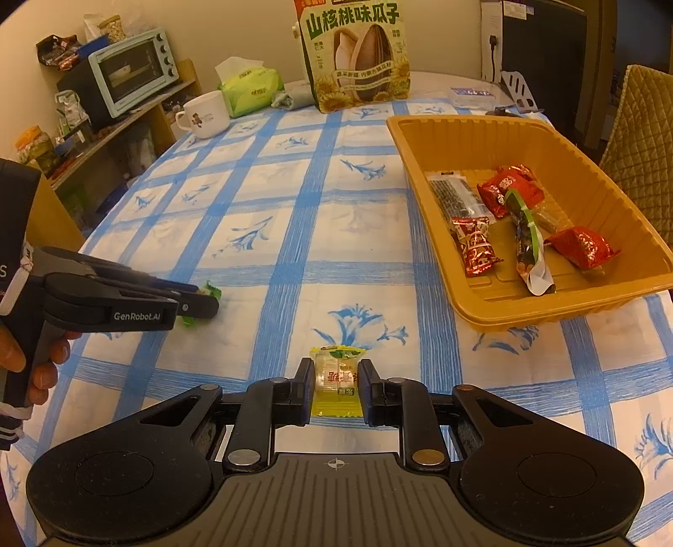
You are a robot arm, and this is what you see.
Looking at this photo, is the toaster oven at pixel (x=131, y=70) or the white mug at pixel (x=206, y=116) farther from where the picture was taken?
the toaster oven
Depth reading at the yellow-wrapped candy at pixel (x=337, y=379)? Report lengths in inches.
5.1 inches
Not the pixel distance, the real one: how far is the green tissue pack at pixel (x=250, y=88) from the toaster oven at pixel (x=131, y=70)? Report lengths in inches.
32.4 inches
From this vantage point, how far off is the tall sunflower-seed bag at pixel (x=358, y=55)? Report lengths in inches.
17.7 inches
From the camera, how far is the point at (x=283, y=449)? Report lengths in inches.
7.1 inches
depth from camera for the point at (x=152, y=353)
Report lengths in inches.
9.4 inches
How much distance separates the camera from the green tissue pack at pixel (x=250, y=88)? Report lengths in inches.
22.8 inches
